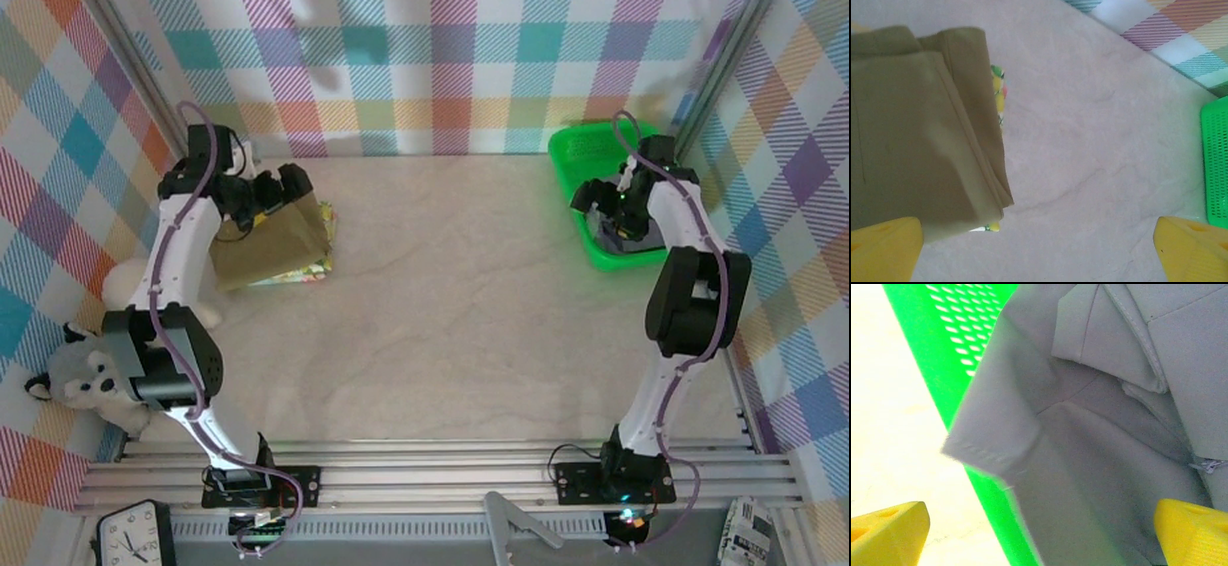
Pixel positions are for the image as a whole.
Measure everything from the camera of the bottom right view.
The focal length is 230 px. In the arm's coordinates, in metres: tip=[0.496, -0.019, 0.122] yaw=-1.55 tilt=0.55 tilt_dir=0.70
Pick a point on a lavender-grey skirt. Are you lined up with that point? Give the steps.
Lavender-grey skirt: at (1104, 478)
Spot straight below the gripper: (1047, 505)
Offset right in the image ≈ 0.019 m
Offset up in the image ≈ 0.001 m
Image right, in the arm's axes = (cos(yaw), sin(yaw)) = (cos(-1.55), sin(-1.55)) = (0.021, -1.000)
Image up, in the arm's axes = (-sin(yaw), cos(yaw)) = (1.000, 0.021)
Move = offset right × image right + offset up × image up = 0.019 × (0.021, -1.000) + 0.001 × (1.000, 0.021) = (0.001, -0.019) m
Target = tip + move = (0.496, -0.019) + (0.001, -0.019) = (0.497, -0.038) m
Distance to move = √(0.001² + (-0.019)²) = 0.019 m
Lined up (within 0.02 m)? 0.019 < 0.02, so yes
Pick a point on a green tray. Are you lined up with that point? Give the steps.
Green tray: at (928, 337)
Spot straight below the gripper: (1047, 505)
Offset right in the image ≈ -0.067 m
Offset up in the image ≈ 0.082 m
Image right, in the arm's axes = (cos(yaw), sin(yaw)) = (cos(-1.55), sin(-1.55)) = (0.021, -1.000)
Image up, in the arm's axes = (-sin(yaw), cos(yaw)) = (1.000, 0.021)
Move = offset right × image right + offset up × image up = -0.067 × (0.021, -1.000) + 0.082 × (1.000, 0.021) = (0.081, 0.069) m
Target = tip + move = (0.496, -0.019) + (0.081, 0.069) = (0.577, 0.050) m
Distance to move = √(0.081² + 0.069²) = 0.106 m
Lined up (within 0.02 m)? 0.106 ≥ 0.02, so no
